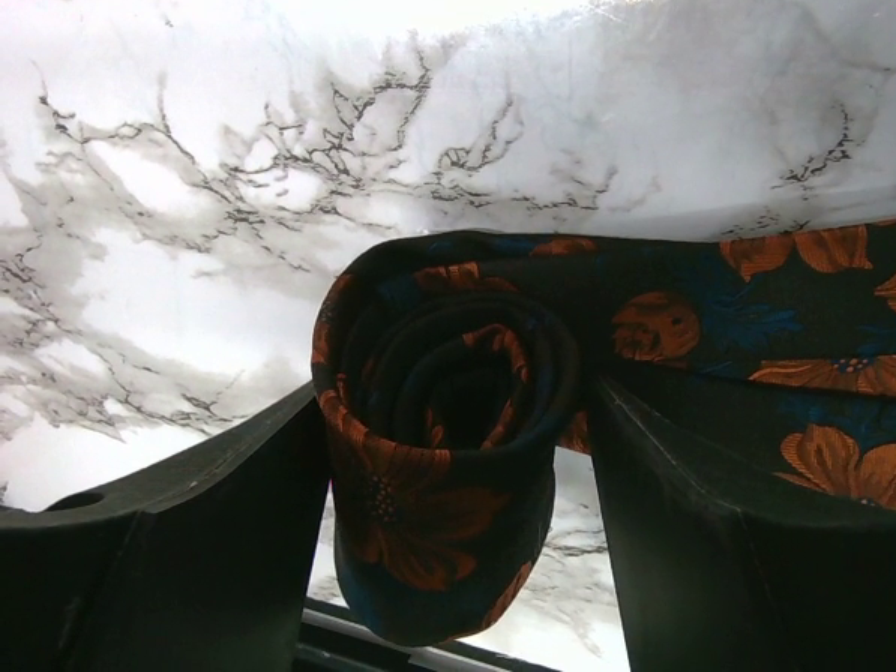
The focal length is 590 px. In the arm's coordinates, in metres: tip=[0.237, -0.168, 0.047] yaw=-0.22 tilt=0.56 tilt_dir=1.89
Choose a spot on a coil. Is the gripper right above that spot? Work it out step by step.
Coil: pixel (443, 404)
Spot straight below the gripper: (459, 393)
Offset right in the image ≈ -0.006 m
Offset up in the image ≈ -0.006 m
Image right, in the arm's axes = (cos(yaw), sin(yaw)) = (cos(-0.22), sin(-0.22)) = (0.976, -0.218)
Image up, in the arm's axes = (-sin(yaw), cos(yaw)) = (0.218, 0.976)
Move = offset right · image right + offset up · image up = -0.006 · (0.976, -0.218) + (-0.006) · (0.218, 0.976) = (-0.007, -0.005) m
Target = tip + move = (0.237, -0.168) + (-0.007, -0.005) = (0.230, -0.173) m
Length of the move = √((-0.007)² + (-0.005)²) = 0.009 m
Lined up (within 0.02 m)? 0.009 < 0.02, so yes
